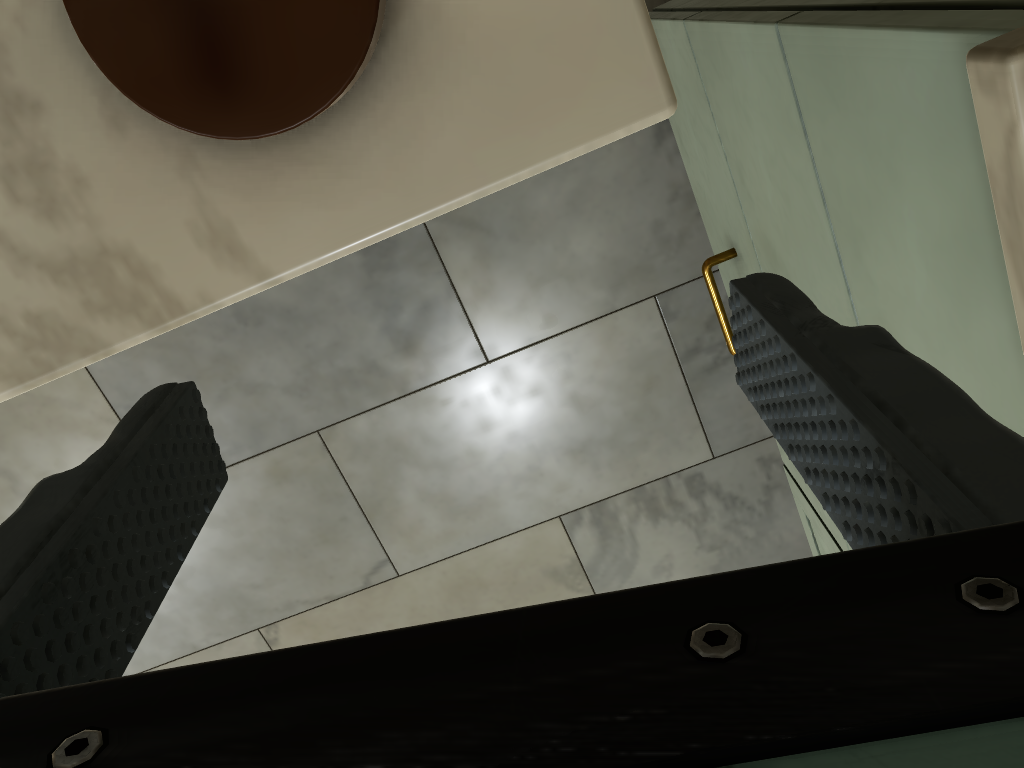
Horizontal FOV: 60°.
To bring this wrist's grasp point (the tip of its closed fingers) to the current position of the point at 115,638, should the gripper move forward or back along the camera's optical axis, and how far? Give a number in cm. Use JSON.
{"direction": "back", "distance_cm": 5.1}

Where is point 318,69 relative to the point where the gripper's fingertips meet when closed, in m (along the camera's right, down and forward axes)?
(-0.041, -0.081, 0.043)

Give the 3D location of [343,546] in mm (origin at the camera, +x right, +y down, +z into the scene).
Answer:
(-250, 241, 1309)

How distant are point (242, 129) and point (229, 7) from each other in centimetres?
3.0

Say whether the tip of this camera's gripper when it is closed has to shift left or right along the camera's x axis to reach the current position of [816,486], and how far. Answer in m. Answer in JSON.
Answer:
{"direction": "right", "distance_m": 0.058}

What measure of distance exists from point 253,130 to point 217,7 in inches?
1.20

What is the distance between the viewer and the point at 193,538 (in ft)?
0.553

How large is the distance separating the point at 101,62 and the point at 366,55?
0.221ft

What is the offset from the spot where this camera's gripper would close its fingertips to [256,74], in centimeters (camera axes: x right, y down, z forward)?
(-5.7, -8.0, 4.3)

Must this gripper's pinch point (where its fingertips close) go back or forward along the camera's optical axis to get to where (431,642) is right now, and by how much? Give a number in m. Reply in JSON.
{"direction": "back", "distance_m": 0.112}

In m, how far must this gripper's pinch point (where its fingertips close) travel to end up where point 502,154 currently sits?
0.097

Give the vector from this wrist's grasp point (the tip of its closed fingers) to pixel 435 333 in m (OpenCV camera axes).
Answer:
(-0.094, -0.067, 0.999)

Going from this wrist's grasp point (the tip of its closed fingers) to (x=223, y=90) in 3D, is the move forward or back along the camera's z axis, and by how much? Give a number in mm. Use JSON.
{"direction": "forward", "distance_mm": 45}

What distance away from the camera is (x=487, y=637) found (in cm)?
7.3

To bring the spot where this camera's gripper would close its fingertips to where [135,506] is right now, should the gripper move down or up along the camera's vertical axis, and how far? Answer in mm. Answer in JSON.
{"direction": "down", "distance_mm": 21}

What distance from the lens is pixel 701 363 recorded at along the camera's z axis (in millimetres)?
1214

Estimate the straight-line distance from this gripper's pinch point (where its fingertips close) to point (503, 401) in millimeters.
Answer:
1042

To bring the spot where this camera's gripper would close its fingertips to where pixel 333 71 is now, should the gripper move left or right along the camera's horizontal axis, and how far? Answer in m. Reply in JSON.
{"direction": "left", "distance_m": 0.037}

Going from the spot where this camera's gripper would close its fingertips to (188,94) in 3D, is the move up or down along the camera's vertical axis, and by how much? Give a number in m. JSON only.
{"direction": "up", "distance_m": 0.075}

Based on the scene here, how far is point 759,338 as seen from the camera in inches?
6.38
